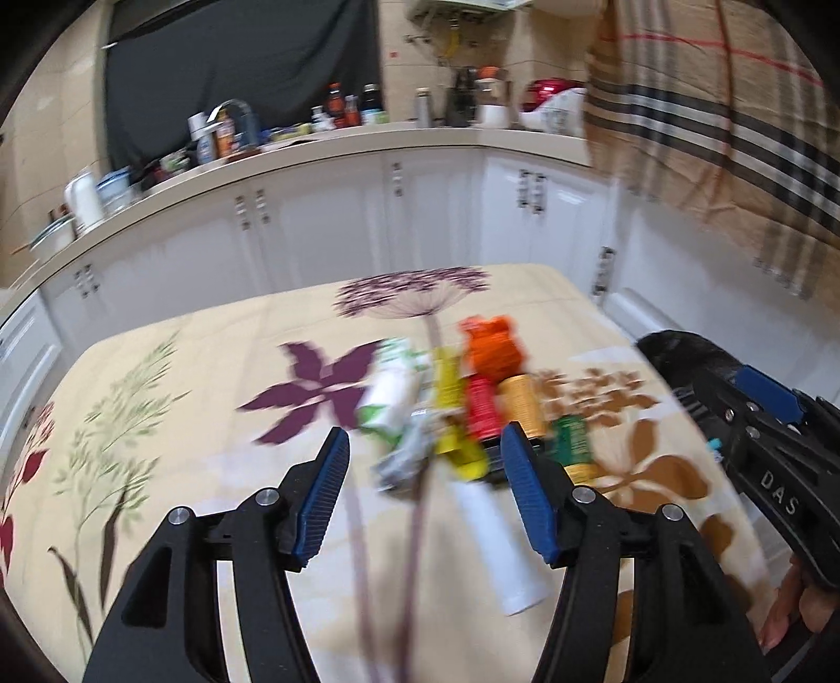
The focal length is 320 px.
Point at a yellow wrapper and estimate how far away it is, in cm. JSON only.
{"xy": [449, 383], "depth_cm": 19.2}
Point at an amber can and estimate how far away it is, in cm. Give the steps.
Position in the image: (520, 402)
Endpoints: (503, 413), (540, 403)
Span in pixels = √((540 − 503)² + (413 − 403)²) = 38 px
True span ≈ 2.4 cm
Distance = focal length × true span / span in pixels = 320 × 2.4 / 38 = 20.2 cm
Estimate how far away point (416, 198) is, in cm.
100.4
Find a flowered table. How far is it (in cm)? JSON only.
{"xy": [174, 420], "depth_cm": 21.0}
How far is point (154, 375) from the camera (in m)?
0.256
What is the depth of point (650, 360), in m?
0.399
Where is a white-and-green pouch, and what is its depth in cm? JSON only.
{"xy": [389, 394], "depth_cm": 19.9}
